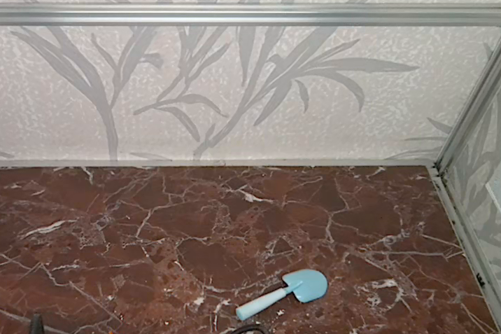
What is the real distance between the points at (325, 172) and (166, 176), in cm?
38.0
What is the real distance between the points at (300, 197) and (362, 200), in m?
0.139
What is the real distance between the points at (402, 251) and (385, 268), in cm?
6.1
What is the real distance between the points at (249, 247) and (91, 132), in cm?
45.7
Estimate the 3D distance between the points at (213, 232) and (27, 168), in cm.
48.2
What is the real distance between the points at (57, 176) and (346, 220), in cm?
67.2
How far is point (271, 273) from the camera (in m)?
1.048
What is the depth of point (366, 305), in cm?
100.2
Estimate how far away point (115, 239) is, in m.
1.100
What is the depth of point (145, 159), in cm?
127.6
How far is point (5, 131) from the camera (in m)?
1.207
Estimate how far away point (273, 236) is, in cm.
111.0
